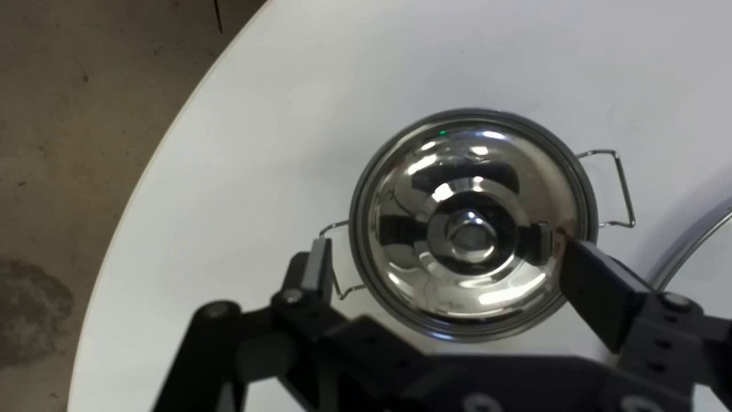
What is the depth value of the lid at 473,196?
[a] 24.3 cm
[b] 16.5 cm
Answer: b
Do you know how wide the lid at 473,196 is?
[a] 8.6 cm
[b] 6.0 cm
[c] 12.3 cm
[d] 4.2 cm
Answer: a
